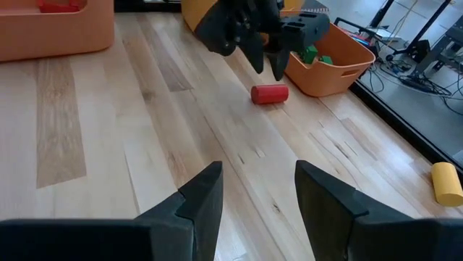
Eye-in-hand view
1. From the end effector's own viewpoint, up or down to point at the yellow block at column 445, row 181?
down
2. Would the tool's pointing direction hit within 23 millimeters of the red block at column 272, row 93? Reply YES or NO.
NO
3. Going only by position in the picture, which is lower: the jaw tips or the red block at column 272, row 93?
the jaw tips
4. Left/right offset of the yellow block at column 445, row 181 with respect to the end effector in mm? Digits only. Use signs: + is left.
-293
